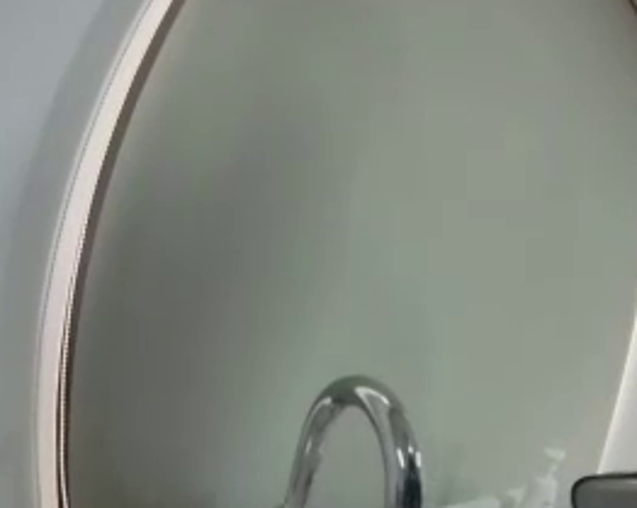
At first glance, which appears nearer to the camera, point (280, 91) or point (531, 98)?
point (280, 91)

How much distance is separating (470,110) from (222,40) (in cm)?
44.3

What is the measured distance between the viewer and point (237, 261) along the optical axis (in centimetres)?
48.2

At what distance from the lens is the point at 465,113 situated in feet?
2.16

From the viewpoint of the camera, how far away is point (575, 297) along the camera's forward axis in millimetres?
815

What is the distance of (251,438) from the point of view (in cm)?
46.7

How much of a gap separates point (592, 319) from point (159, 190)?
3.545 ft

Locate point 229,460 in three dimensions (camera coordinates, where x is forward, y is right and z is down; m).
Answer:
(0.450, -0.132, 0.274)

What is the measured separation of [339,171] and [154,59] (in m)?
0.28

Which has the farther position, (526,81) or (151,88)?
(526,81)

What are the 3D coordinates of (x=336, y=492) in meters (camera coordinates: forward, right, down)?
(0.510, 0.017, 0.381)

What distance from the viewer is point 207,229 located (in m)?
0.47

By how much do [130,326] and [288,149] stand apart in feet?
0.99

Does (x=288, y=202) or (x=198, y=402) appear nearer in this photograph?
(x=198, y=402)

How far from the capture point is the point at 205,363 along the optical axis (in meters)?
0.45

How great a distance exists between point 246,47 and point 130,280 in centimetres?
33.8

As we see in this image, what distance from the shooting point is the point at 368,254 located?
0.56 metres

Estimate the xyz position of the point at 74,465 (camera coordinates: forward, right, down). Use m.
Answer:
(0.372, -0.312, 0.235)

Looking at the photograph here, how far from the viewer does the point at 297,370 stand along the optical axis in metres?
0.50

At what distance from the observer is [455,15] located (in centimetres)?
66.3

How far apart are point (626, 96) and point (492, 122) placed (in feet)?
2.68

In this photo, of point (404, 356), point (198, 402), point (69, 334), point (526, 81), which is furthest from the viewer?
point (526, 81)

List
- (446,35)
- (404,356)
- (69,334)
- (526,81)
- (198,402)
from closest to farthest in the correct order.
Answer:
(69,334)
(198,402)
(404,356)
(446,35)
(526,81)
